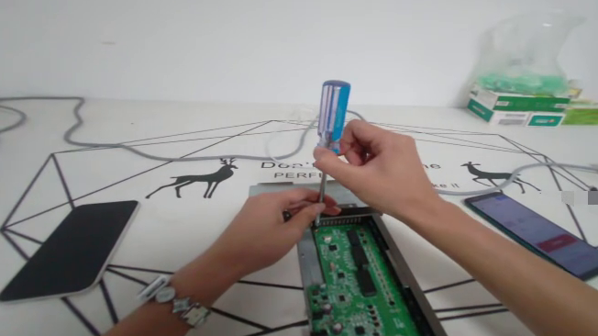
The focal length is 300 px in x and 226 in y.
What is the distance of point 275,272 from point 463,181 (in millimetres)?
346

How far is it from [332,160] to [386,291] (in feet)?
0.59

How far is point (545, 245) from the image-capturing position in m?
0.34

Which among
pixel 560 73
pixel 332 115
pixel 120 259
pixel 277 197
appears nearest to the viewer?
pixel 332 115

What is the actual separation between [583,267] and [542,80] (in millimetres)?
599

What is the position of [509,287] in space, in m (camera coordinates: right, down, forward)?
(0.149, 0.111, 0.210)

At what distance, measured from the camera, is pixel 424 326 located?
25.6cm

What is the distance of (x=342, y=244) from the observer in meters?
0.35

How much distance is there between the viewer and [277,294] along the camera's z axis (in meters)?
0.30

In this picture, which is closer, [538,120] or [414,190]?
[414,190]

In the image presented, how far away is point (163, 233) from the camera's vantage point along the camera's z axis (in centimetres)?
37.5

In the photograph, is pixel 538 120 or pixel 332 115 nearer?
pixel 332 115

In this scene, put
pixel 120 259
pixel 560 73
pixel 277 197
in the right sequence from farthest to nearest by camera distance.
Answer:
1. pixel 560 73
2. pixel 120 259
3. pixel 277 197

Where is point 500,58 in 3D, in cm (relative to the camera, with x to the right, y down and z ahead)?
(52.4, -37.5, 69.0)

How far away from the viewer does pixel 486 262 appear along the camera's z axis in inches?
8.36

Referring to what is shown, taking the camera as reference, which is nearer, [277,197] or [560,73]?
[277,197]

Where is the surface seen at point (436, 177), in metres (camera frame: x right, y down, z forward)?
(0.231, 0.022, 0.483)

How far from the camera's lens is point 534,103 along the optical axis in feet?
2.15

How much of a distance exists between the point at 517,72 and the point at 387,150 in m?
0.73

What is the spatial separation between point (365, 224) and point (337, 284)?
0.323ft

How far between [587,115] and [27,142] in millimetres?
1237

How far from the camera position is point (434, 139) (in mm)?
631

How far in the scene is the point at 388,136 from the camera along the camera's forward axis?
0.24m
